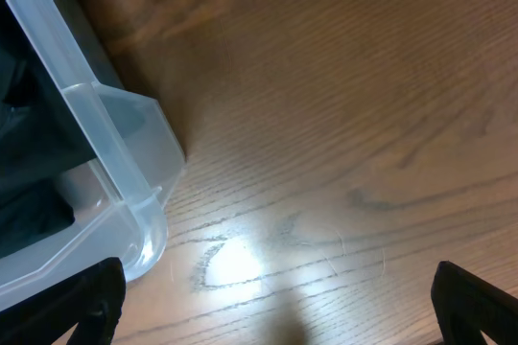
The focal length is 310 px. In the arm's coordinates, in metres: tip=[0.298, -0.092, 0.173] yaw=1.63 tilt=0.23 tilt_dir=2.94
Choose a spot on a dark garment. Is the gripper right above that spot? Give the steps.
Dark garment: pixel (30, 142)
Where the gripper would land: (266, 168)
Offset right in the picture ≈ -0.151 m
Offset up in the picture ≈ 0.031 m
Picture right, in the arm's axes = (cos(yaw), sin(yaw)) = (cos(1.63), sin(1.63)) = (-0.059, 0.998)
Picture up, in the arm's axes = (-sin(yaw), cos(yaw)) = (-0.998, -0.059)
Move = offset right * picture right + offset up * picture up = -0.151 * (-0.059, 0.998) + 0.031 * (-0.998, -0.059) = (-0.022, -0.153) m
Target = tip + move = (0.298, -0.092) + (-0.022, -0.153) = (0.276, -0.245) m
Length of the move = sqrt((-0.022)^2 + (-0.153)^2) = 0.155 m
Lined up (within 0.02 m)? 0.155 >= 0.02, so no
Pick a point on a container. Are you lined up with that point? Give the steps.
Container: pixel (115, 173)
Where the gripper would land: (266, 168)
Offset right in the picture ≈ -0.070 m
Offset up in the picture ≈ 0.023 m
Picture right, in the arm's axes = (cos(yaw), sin(yaw)) = (cos(1.63), sin(1.63)) = (-0.059, 0.998)
Picture up, in the arm's axes = (-sin(yaw), cos(yaw)) = (-0.998, -0.059)
Move = offset right * picture right + offset up * picture up = -0.070 * (-0.059, 0.998) + 0.023 * (-0.998, -0.059) = (-0.019, -0.071) m
Target = tip + move = (0.298, -0.092) + (-0.019, -0.071) = (0.279, -0.163) m
Length of the move = sqrt((-0.019)^2 + (-0.071)^2) = 0.073 m
Lined up (within 0.02 m)? 0.073 >= 0.02, so no
